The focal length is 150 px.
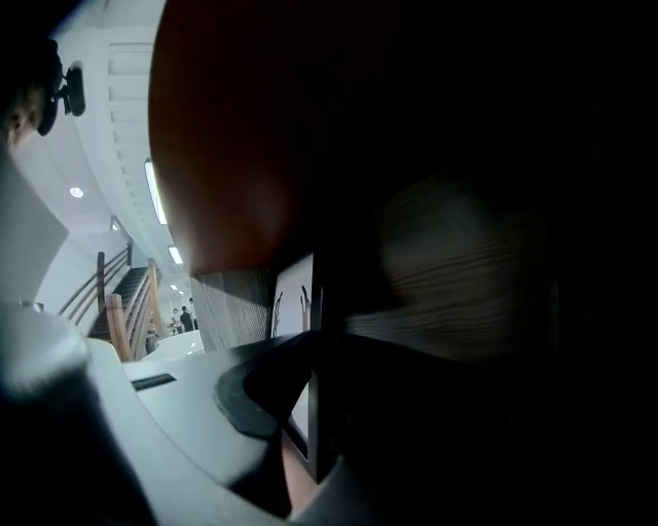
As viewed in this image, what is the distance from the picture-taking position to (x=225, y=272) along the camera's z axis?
0.640 ft

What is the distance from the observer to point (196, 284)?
6.76 inches

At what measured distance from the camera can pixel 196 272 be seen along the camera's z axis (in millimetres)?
167

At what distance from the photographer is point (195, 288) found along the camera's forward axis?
170 mm

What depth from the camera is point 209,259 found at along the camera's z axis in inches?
5.87

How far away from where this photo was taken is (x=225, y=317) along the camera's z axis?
0.609 ft

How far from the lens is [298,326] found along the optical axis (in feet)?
0.44

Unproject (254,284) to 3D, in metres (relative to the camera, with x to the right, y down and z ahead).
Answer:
(-0.111, 0.037, 0.221)

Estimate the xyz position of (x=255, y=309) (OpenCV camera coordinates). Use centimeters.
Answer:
(-10.8, 7.6, 21.5)

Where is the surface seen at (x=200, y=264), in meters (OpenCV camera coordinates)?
(-0.148, 0.006, 0.152)

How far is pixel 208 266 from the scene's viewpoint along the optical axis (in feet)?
0.53

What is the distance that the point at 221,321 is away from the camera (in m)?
0.18
